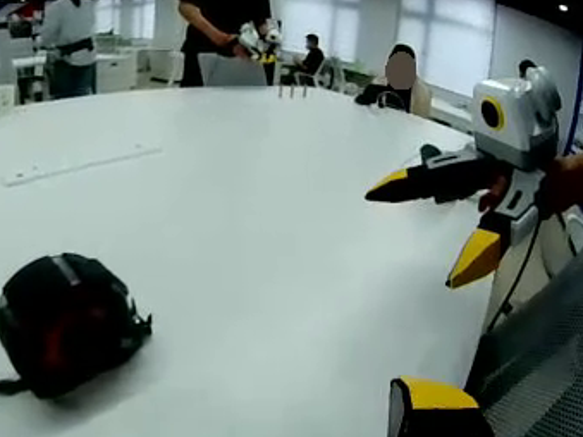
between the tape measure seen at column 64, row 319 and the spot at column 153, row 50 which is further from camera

The spot at column 153, row 50.

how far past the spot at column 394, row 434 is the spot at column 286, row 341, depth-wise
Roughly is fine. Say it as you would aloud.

One hundred ninety-seven millimetres.

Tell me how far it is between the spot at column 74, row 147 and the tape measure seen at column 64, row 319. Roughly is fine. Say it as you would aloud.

Five hundred forty-eight millimetres.

